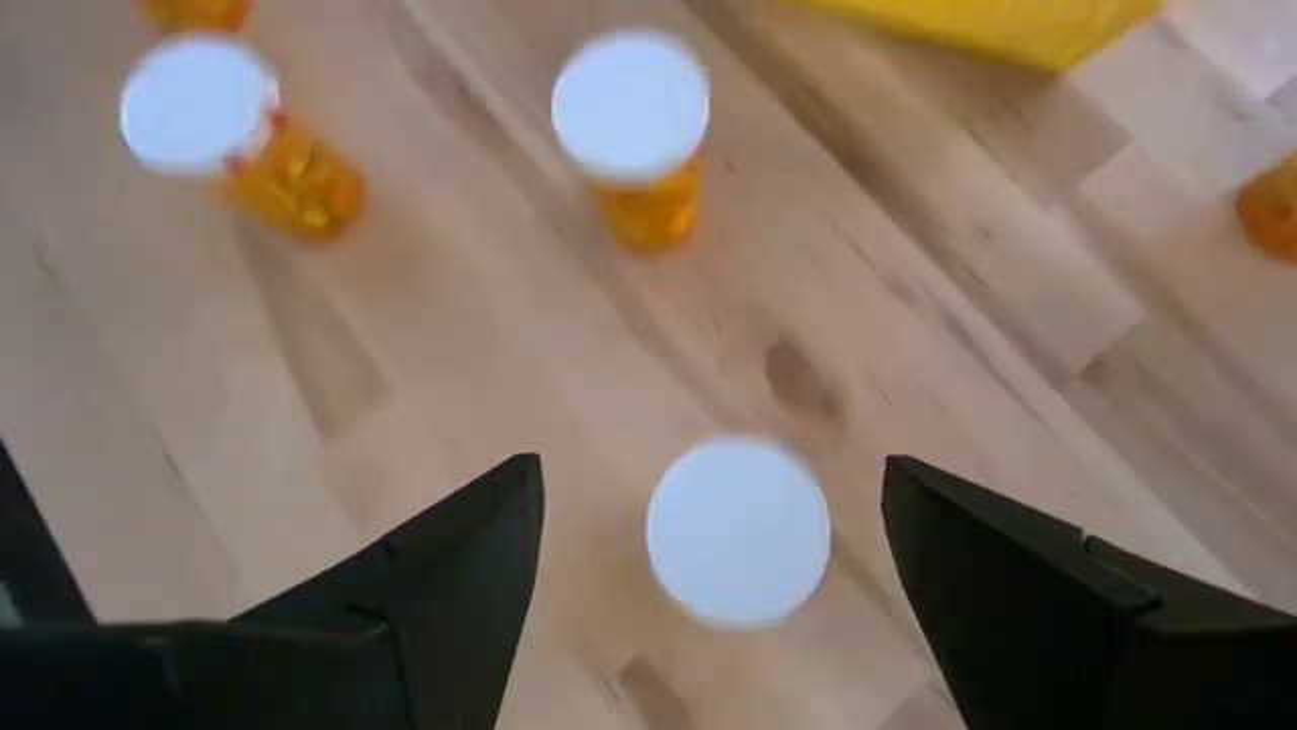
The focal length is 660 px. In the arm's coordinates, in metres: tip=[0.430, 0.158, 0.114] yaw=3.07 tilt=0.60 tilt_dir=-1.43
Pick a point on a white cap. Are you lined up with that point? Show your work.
White cap: pixel (740, 530)
Spot straight below the gripper: (735, 490)
Error right in the picture ≈ 0.002 m
Error up in the picture ≈ -0.010 m
Picture right, in the arm's axes = (cos(yaw), sin(yaw)) = (cos(3.07), sin(3.07)) = (-0.997, 0.072)
Picture up, in the arm's axes = (-sin(yaw), cos(yaw)) = (-0.072, -0.997)
Move = error right × picture right + error up × picture up = 0.002 × (-0.997, 0.072) + (-0.010) × (-0.072, -0.997) = (-0.001, 0.010) m
New position = tip + move = (0.430, 0.158) + (-0.001, 0.010) = (0.429, 0.168) m
Length of the move = √((-0.001)² + 0.010²) = 0.010 m
Lined up (within 0.02 m)? 0.010 < 0.02, so yes
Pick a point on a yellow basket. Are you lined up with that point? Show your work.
Yellow basket: pixel (1038, 31)
Spot straight below the gripper: (735, 490)
Error right in the picture ≈ 0.104 m
Error up in the picture ≈ 0.154 m
Picture right, in the arm's axes = (cos(yaw), sin(yaw)) = (cos(3.07), sin(3.07)) = (-0.997, 0.072)
Picture up, in the arm's axes = (-sin(yaw), cos(yaw)) = (-0.072, -0.997)
Move = error right × picture right + error up × picture up = 0.104 × (-0.997, 0.072) + 0.154 × (-0.072, -0.997) = (-0.115, -0.146) m
New position = tip + move = (0.430, 0.158) + (-0.115, -0.146) = (0.315, 0.012) m
Length of the move = √((-0.115)² + (-0.146)²) = 0.186 m
Lined up (within 0.02 m)? 0.186 ≥ 0.02, so no
